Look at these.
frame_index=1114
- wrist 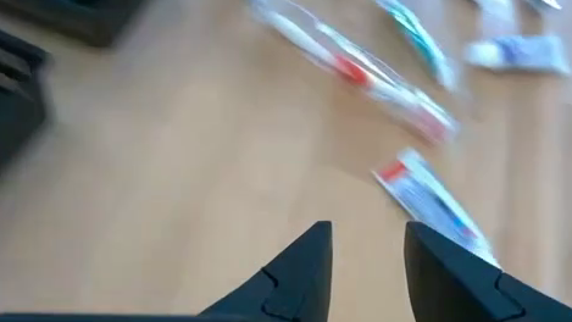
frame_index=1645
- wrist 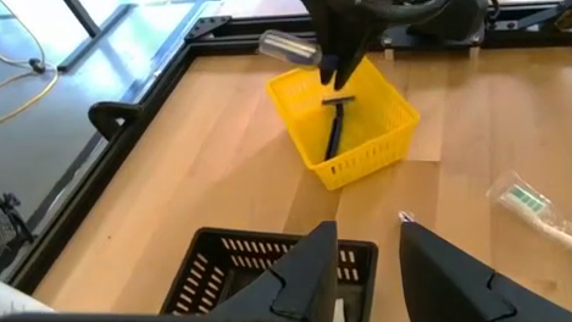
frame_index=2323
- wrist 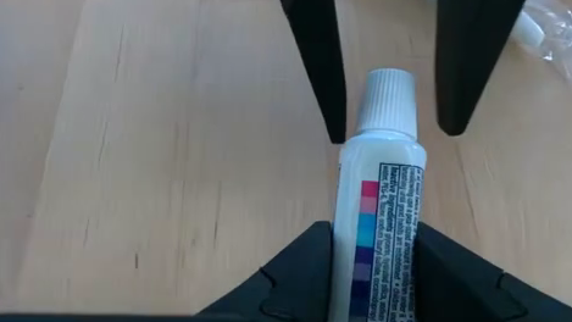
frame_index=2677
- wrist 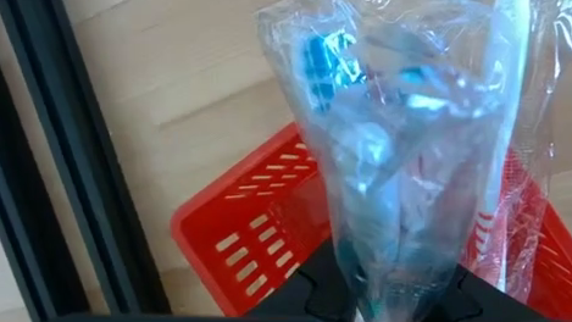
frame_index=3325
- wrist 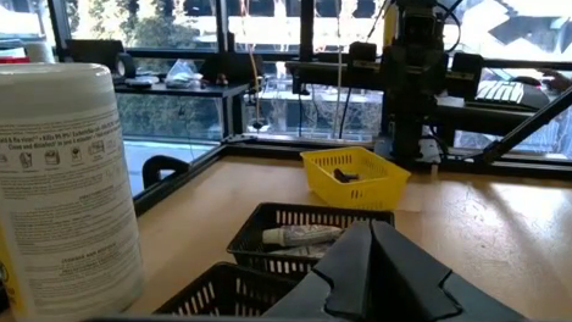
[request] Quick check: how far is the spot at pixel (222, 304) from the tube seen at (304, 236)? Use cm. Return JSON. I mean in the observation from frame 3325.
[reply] {"estimate_cm": 12.8}
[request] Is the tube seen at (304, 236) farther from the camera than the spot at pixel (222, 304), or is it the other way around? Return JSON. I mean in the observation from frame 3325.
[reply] {"estimate": "tube seen at (304, 236)"}
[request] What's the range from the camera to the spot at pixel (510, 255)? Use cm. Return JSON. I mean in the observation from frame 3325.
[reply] {"estimate_cm": 43.3}
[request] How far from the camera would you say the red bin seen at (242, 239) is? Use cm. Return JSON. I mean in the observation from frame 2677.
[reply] {"estimate_cm": 17.2}
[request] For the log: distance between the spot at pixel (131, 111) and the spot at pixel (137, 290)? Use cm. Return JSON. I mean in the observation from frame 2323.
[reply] {"estimate_cm": 6.2}
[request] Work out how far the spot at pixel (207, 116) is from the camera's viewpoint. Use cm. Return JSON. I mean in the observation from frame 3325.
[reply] {"estimate_cm": 343.1}
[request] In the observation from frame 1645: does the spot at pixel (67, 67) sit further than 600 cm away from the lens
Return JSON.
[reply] {"estimate": false}
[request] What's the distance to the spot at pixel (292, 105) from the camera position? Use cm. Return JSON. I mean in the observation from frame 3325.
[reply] {"estimate_cm": 305.6}
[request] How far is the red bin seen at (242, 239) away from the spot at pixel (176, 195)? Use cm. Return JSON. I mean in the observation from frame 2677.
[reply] {"estimate_cm": 6.1}
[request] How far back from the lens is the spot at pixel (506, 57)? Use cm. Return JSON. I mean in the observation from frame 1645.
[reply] {"estimate_cm": 45.2}
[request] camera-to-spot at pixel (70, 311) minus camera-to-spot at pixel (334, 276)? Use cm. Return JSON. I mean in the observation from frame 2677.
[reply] {"estimate_cm": 16.5}
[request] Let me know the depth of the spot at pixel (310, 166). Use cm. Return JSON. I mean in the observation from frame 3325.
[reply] {"estimate_cm": 61.8}
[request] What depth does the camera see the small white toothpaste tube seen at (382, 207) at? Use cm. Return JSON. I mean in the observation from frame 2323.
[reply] {"estimate_cm": 9.2}
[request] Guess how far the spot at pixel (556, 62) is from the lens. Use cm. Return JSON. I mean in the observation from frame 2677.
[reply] {"estimate_cm": 14.8}
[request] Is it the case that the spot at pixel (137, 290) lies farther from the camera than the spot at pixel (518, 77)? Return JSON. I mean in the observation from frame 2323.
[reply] {"estimate": false}
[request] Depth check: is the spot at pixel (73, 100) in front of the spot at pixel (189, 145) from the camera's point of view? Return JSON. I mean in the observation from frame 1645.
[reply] {"estimate": false}
